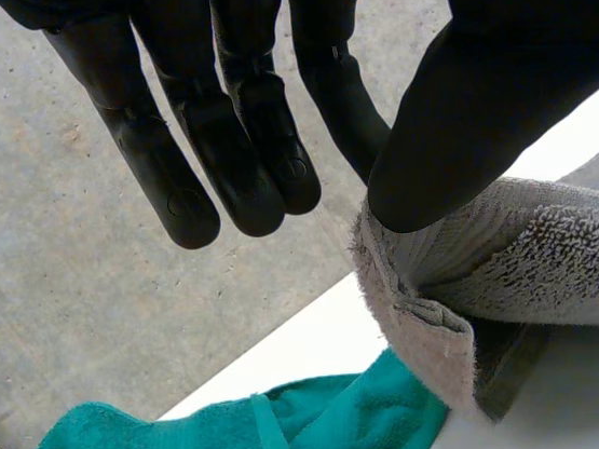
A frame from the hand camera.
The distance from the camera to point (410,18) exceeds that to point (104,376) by 14.4 cm.
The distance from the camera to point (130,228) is 62.4 cm.
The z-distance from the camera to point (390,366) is 31.7 cm.
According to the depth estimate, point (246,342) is 66.5 cm from the camera.
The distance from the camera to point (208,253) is 65.2 cm.
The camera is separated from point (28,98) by 59.6 cm.
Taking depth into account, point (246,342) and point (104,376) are 21.1 cm apart.
